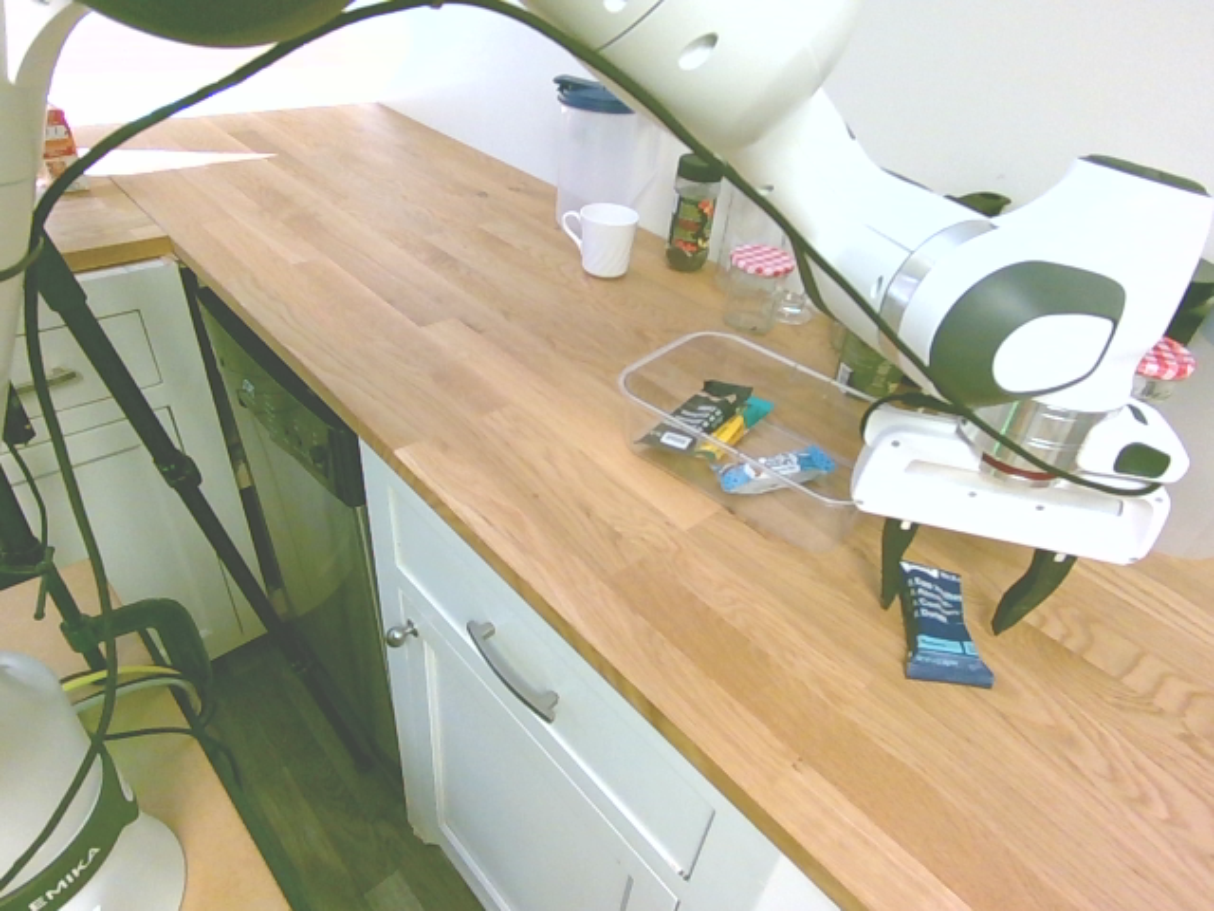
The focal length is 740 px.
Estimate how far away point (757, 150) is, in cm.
39.0
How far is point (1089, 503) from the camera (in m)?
0.493
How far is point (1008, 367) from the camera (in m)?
0.378
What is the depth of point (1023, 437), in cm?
45.5
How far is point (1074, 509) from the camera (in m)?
0.496
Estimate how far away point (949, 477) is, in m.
0.512
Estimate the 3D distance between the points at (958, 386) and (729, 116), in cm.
20.0
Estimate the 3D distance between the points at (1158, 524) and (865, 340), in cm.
23.2
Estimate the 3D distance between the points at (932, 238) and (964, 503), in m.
0.207
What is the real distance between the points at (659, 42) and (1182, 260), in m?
0.315
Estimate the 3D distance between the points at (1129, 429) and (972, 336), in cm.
16.1
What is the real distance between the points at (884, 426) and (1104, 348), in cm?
14.6
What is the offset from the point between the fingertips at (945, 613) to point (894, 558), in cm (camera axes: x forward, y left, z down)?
-2.8, 5.2, -4.8
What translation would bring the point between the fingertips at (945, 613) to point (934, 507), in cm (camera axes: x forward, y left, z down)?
-7.0, 4.0, -9.0
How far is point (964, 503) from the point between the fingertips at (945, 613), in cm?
12.4
